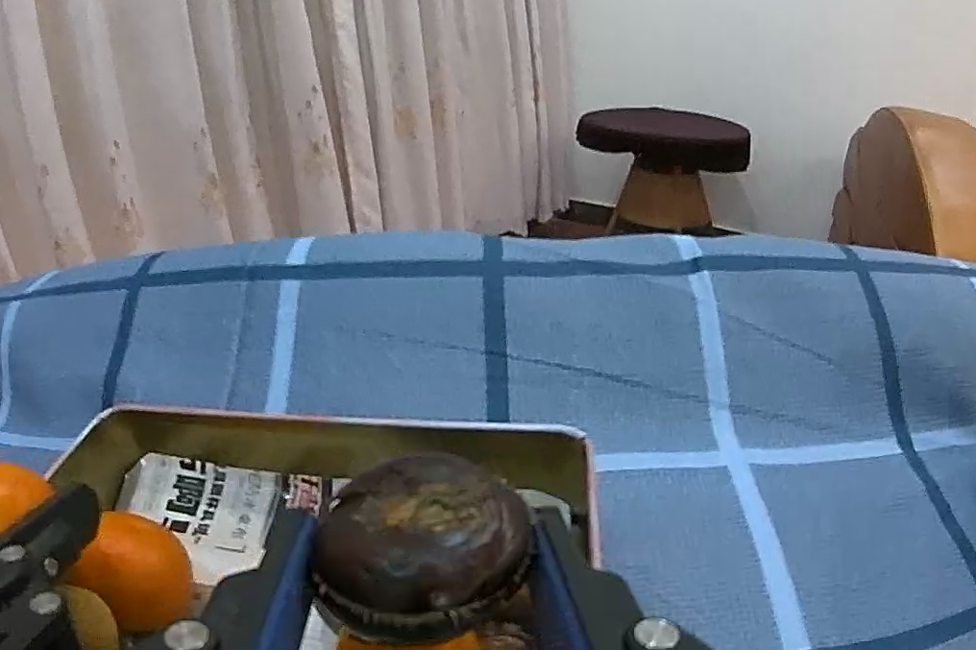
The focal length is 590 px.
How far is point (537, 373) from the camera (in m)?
0.267
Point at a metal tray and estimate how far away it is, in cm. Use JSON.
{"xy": [532, 457], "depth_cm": 20.2}
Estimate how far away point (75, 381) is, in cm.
30.3
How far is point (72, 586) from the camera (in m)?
0.145
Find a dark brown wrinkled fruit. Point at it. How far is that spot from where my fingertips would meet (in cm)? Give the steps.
Where the fingertips would meet: at (421, 538), depth ≈ 12.9 cm
Dark brown wrinkled fruit: at (421, 548), depth ≈ 9.7 cm
Ahead = object depth - fingertip depth = 9.7 - 12.9 = -3.2 cm
Right of the fingertips ≈ 0.0 cm
Down from the fingertips ≈ -0.7 cm
Distance = √(ahead² + right² + down²) = √((-3.2)² + 0.0² + (-0.7)²) = 3.3 cm
